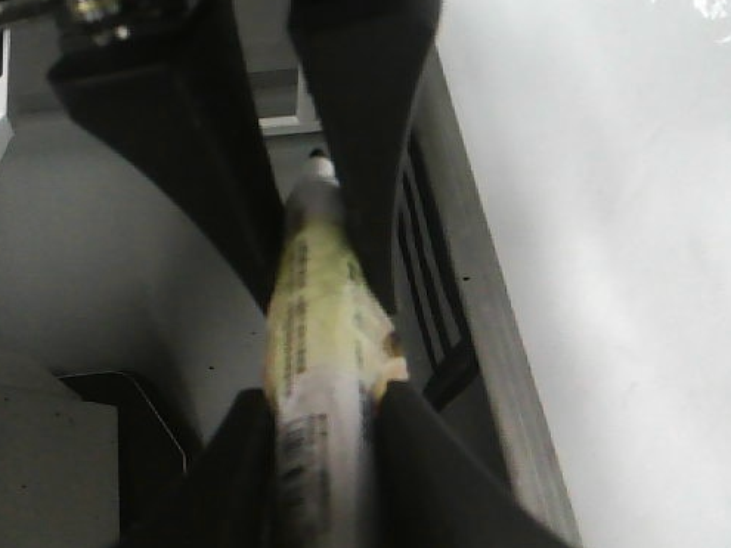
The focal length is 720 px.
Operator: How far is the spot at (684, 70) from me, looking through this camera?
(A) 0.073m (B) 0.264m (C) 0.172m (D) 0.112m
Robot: B
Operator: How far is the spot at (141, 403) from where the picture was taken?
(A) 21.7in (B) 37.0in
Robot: B
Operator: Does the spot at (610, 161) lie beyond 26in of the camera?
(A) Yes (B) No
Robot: B
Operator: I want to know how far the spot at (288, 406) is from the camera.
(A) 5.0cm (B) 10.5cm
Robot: B
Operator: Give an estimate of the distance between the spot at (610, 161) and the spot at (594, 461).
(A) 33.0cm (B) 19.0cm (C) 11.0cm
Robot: C
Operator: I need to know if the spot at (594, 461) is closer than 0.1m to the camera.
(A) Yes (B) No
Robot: B
